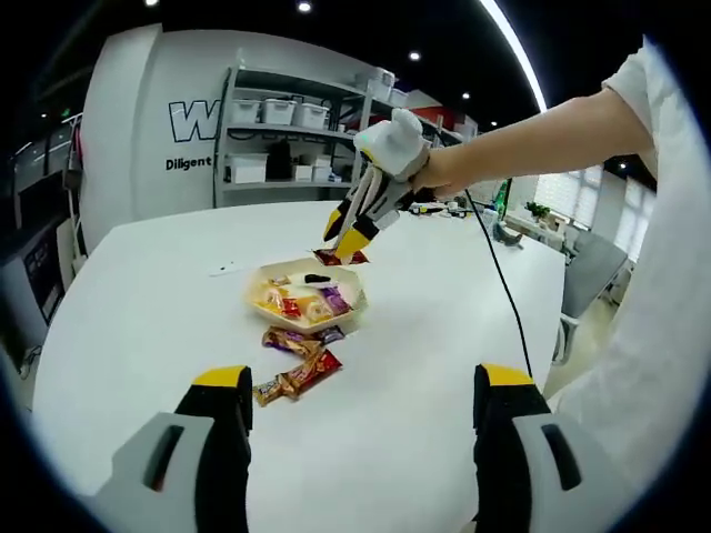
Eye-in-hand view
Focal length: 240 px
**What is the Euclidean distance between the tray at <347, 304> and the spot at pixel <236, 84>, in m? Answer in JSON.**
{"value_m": 2.761}

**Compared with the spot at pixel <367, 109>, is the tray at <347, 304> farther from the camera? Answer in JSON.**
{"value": false}

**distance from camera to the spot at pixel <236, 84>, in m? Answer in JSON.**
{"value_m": 1.705}

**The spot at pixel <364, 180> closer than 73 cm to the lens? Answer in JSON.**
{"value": true}

